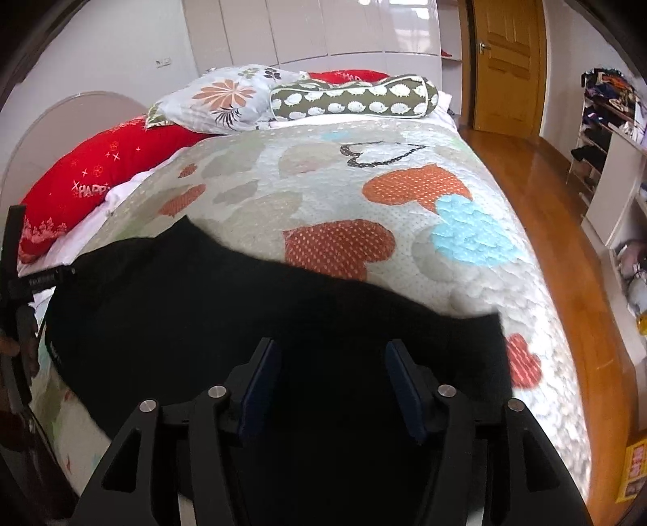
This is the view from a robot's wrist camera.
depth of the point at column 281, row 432 0.112 m.
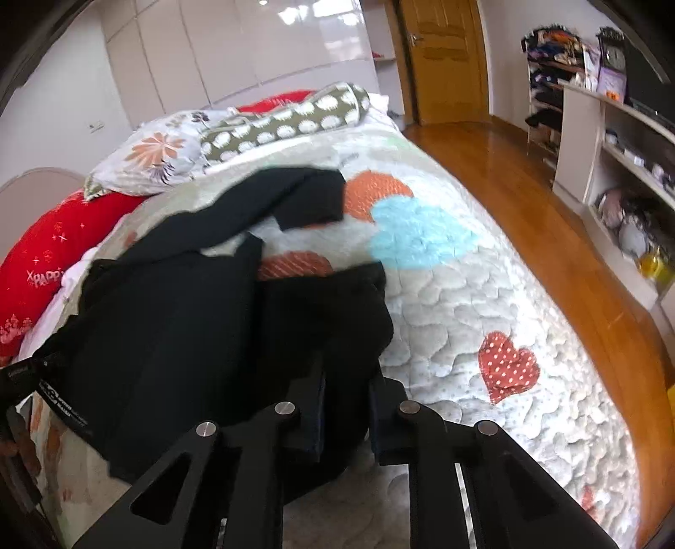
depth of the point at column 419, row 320 0.147 m.
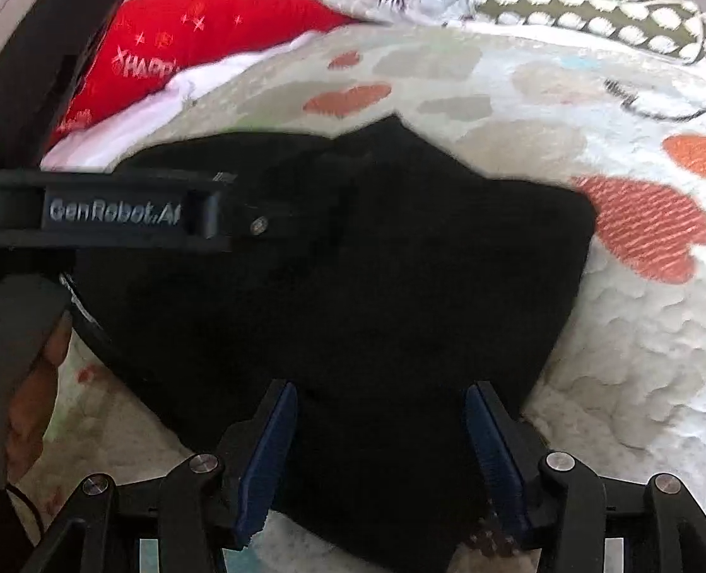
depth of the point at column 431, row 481 0.111 m.
